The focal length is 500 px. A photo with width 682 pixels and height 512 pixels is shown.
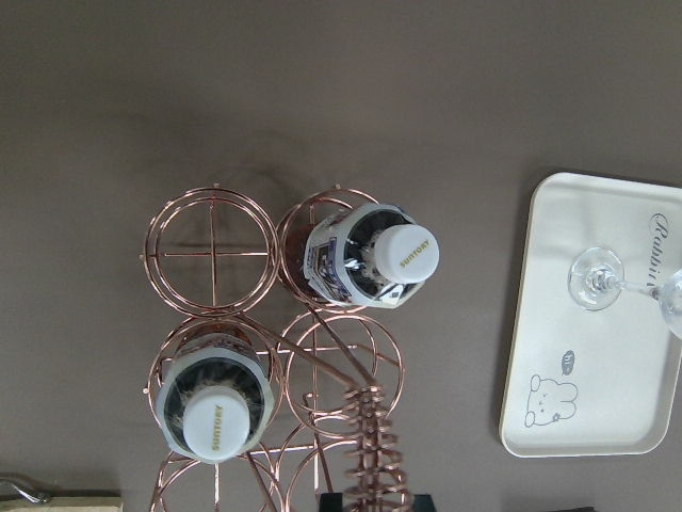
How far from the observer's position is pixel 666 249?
0.588m

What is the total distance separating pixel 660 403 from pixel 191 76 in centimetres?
66.3

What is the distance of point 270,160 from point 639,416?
1.794 ft

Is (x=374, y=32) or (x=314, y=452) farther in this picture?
(x=314, y=452)

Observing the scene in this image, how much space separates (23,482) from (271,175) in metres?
0.374

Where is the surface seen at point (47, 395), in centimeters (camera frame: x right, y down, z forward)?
(-27.5, 12.7, 46.1)

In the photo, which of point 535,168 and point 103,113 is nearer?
point 103,113

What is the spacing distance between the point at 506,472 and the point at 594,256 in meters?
0.272

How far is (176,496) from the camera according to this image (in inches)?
19.80

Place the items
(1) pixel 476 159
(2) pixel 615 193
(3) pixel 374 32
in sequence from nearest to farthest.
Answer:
(3) pixel 374 32 → (1) pixel 476 159 → (2) pixel 615 193

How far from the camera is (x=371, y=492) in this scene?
0.574ft

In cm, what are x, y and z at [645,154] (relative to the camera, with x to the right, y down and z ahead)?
(34.8, -12.0, 56.7)

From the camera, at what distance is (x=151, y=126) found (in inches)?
17.68

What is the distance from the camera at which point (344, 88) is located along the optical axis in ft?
1.583

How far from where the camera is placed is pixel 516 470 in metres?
0.590

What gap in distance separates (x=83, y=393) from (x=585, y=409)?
1.825 ft

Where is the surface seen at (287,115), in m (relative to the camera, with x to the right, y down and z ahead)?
(-0.052, -0.137, 0.474)

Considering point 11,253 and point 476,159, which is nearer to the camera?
point 11,253

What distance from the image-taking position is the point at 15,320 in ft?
1.465

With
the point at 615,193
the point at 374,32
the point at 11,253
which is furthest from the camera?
the point at 615,193

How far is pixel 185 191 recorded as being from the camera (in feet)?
1.523

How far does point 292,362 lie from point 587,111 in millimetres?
419

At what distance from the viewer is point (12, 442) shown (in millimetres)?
460
